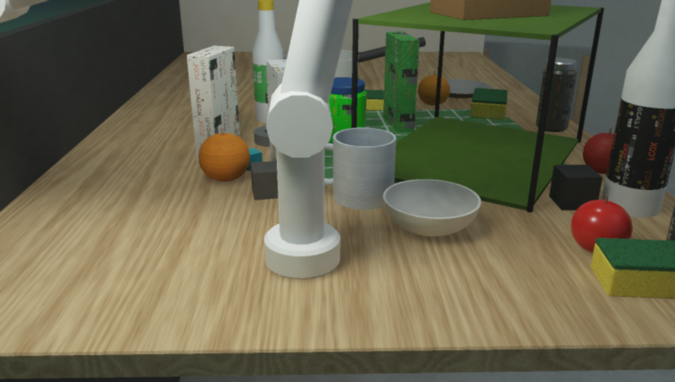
Which of the two, the block located at (264, 180) or the spot at pixel (392, 87), is further from the camera?
The spot at pixel (392, 87).

please estimate depth for the cube located at (574, 185)
Roughly is fine.
About 805 millimeters.

Please tell me the depth of the box located at (213, 92) as seen from the camera. Roughly is fine.
About 934 millimeters.

